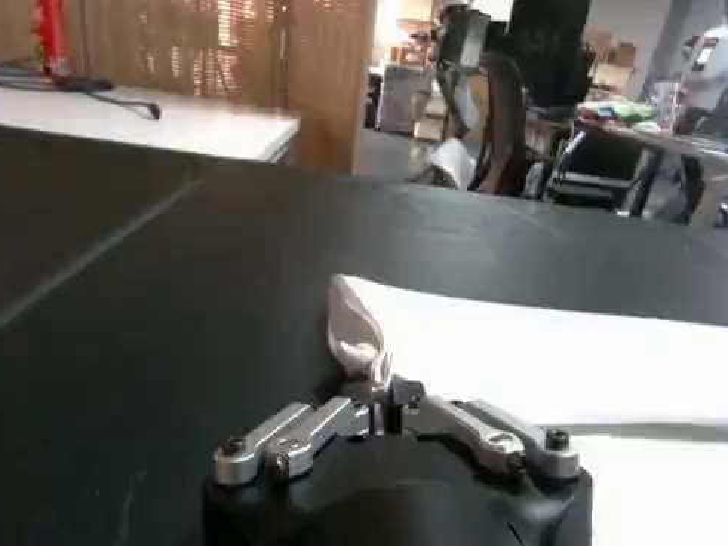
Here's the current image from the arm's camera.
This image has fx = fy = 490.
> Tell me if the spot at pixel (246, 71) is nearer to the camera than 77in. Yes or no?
yes
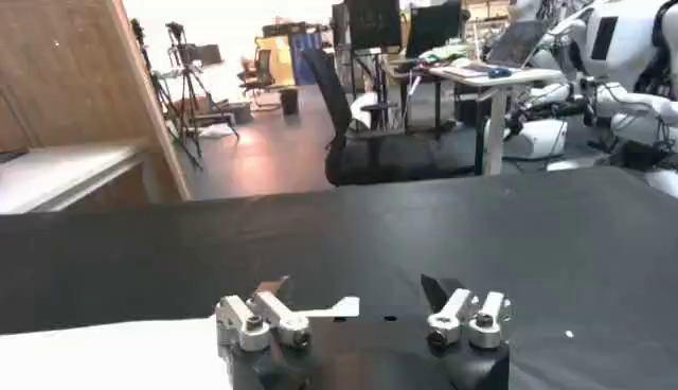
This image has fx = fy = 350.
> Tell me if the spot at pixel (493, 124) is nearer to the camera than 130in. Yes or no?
yes
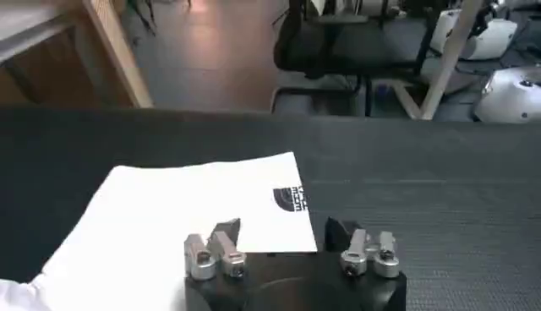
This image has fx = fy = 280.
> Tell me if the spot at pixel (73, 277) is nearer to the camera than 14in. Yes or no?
yes
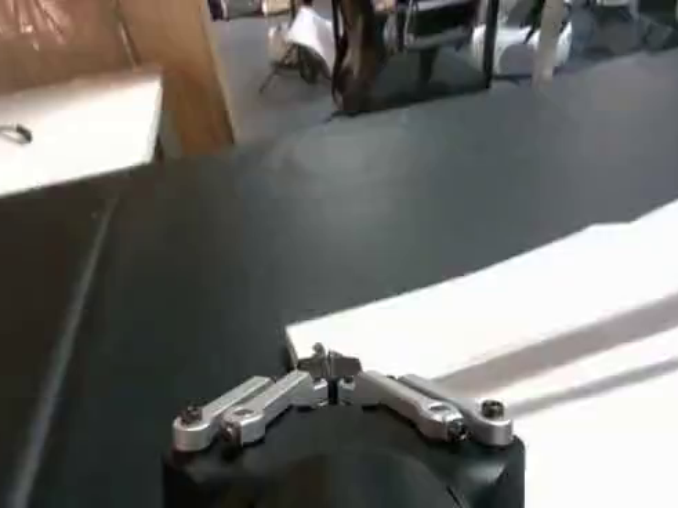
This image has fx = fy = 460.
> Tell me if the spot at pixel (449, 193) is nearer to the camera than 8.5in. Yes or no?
no
